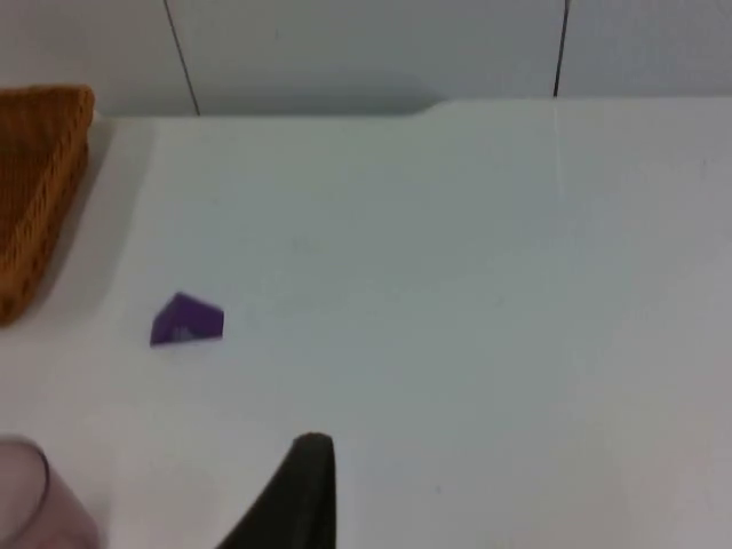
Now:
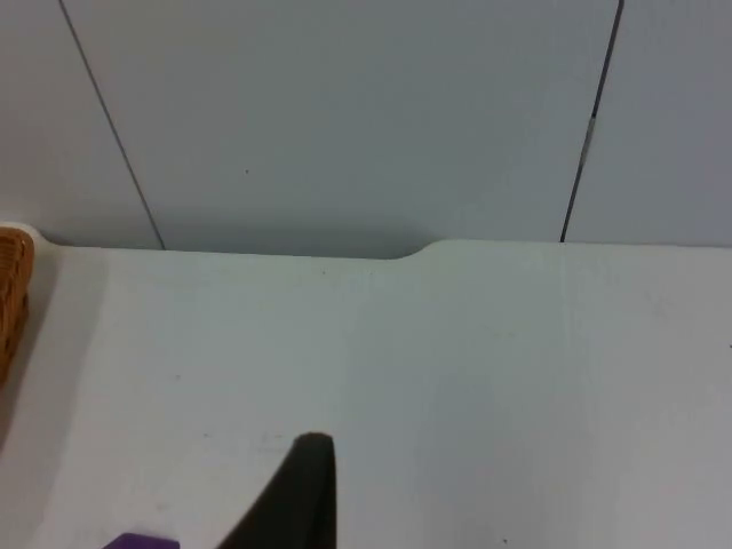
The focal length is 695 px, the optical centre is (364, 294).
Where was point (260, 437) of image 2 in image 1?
[289, 241]
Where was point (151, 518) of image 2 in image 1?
[198, 295]
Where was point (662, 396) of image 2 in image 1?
[641, 200]
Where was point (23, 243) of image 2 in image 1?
[87, 91]
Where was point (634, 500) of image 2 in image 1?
[614, 270]
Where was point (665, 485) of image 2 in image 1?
[641, 259]
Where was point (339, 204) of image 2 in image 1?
[356, 68]
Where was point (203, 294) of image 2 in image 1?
[237, 147]
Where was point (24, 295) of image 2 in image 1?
[85, 140]
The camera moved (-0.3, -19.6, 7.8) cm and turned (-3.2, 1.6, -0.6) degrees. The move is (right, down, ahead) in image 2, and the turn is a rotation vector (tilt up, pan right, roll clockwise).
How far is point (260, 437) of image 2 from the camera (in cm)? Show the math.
In image 1: (289, 241)
Lens distortion: small
Without the rotation = (289, 241) rotated by (3.2, -1.6, 0.6) degrees = (270, 201)
Shift in y = 201 − 437 = -236 px
Pixels from centre = 201 − 294 = -93 px
Depth = (focal length × move down − pixels from centre × move ahead) ÷ shift = (695 × (-19.6) − (-93) × 7.8) ÷ (-236) = (-13622 − (-725.4)) ÷ (-236) = -12896.6 ÷ (-236) = 54.6 cm
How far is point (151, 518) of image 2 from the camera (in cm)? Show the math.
In image 1: (198, 295)
Lens distortion: small
Without the rotation = (198, 295) rotated by (3.2, -1.6, 0.6) degrees = (177, 254)
Shift in y = 254 − 518 = -264 px
Pixels from centre = 254 − 294 = -40 px
Depth = (focal length × move down − pixels from centre × move ahead) ÷ shift = (695 × (-19.6) − (-40) × 7.8) ÷ (-264) = (-13622 − (-312)) ÷ (-264) = -13310 ÷ (-264) = 50.4 cm
